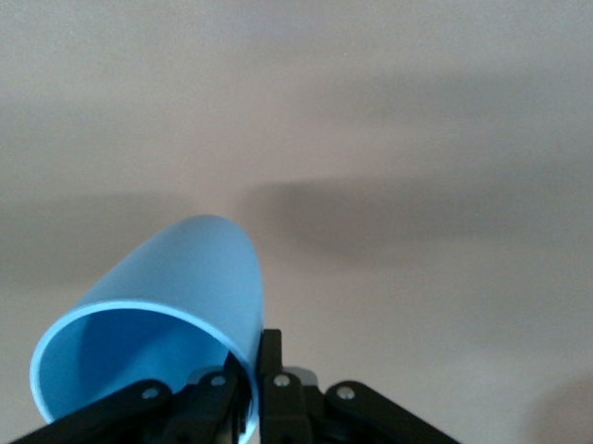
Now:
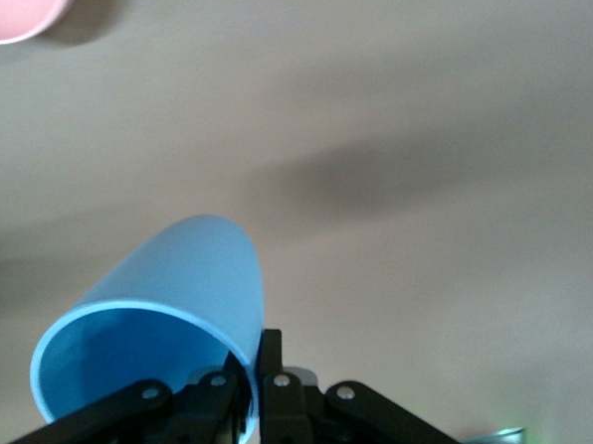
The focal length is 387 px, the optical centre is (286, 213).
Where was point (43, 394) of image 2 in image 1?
moved
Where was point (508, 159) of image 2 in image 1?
[333, 280]
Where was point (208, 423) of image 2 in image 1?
on the gripper
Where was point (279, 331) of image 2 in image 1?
on the gripper
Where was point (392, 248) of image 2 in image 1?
hidden
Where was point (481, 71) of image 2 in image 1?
[297, 180]
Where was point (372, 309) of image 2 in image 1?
hidden
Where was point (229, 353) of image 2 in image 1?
on the gripper
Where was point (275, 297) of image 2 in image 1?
hidden
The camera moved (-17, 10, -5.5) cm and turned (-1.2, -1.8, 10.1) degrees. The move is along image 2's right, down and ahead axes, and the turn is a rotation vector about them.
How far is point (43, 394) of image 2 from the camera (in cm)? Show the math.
In image 1: it moved, so can't triangulate
Depth by eye ≈ 13.7 cm
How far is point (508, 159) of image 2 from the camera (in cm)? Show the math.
In image 1: (333, 280)
Lens distortion: small
With the camera's turn undone = (333, 280) rotated by (1.2, 1.8, -10.1) degrees = (356, 262)
Parallax in x = 356 - 508 = -152 px
Pixels from centre = 356 - 286 = 70 px
Depth = (focal length · move right - pixels from centre · move ahead) / parallax = (387 · (-17) - 70 · (-5.5)) / (-152) = (-6579 - (-385)) / (-152) = -6194 / (-152) = 40.8 cm
